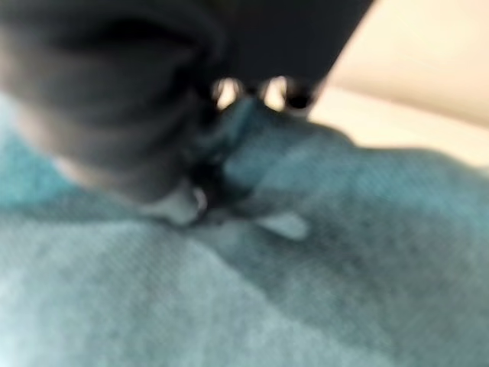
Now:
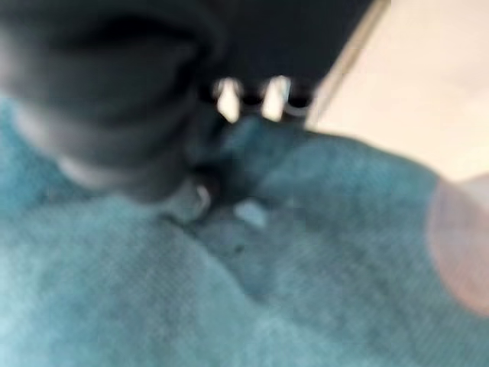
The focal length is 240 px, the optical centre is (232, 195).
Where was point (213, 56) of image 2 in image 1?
on the gripper
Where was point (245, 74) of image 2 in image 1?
on the gripper
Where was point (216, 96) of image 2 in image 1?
on the gripper
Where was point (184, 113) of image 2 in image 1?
on the gripper
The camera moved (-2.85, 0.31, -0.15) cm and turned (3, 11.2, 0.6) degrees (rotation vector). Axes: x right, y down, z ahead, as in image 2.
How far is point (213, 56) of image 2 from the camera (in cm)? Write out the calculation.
In image 1: it moves with the camera, so can't triangulate
Depth by eye ≈ 5.6 cm
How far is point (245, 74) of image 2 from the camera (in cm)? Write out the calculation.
In image 1: it moves with the camera, so can't triangulate
Depth by eye ≈ 6.7 cm
